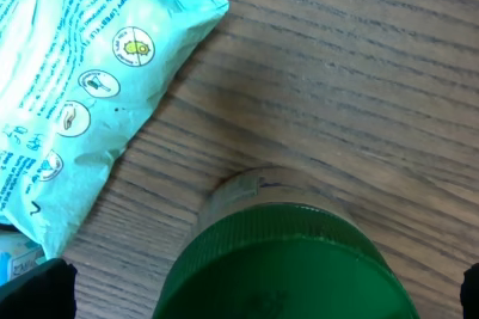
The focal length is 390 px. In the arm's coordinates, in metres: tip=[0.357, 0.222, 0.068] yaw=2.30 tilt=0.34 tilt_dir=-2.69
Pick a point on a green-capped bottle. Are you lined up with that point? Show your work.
Green-capped bottle: at (283, 289)
Going straight down, the gripper lands at: (277, 282)
Gap right in the picture ≈ 0.000 m
Gap up in the picture ≈ 0.004 m
Picture right, in the arm's axes = (cos(yaw), sin(yaw)) = (cos(2.30), sin(2.30)) = (-0.666, 0.746)
Picture up, in the arm's axes = (-sin(yaw), cos(yaw)) = (-0.746, -0.666)
Move = gap right × picture right + gap up × picture up = 0.000 × (-0.666, 0.746) + 0.004 × (-0.746, -0.666) = (-0.003, -0.003) m
New position = tip + move = (0.357, 0.222) + (-0.003, -0.003) = (0.354, 0.219) m
Distance to move = √((-0.003)² + (-0.003)²) = 0.004 m
Lined up (within 0.02 m)? 0.004 < 0.02, so yes
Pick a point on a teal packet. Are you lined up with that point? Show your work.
Teal packet: at (79, 34)
Going straight down, the gripper lands at: (277, 282)
Gap right in the picture ≈ -0.059 m
Gap up in the picture ≈ 0.065 m
Picture right, in the arm's axes = (cos(yaw), sin(yaw)) = (cos(2.30), sin(2.30)) = (-0.666, 0.746)
Picture up, in the arm's axes = (-sin(yaw), cos(yaw)) = (-0.746, -0.666)
Move = gap right × picture right + gap up × picture up = -0.059 × (-0.666, 0.746) + 0.065 × (-0.746, -0.666) = (-0.009, -0.087) m
New position = tip + move = (0.357, 0.222) + (-0.009, -0.087) = (0.348, 0.135) m
Distance to move = √((-0.009)² + (-0.087)²) = 0.087 m
Lined up (within 0.02 m)? 0.087 ≥ 0.02, so no
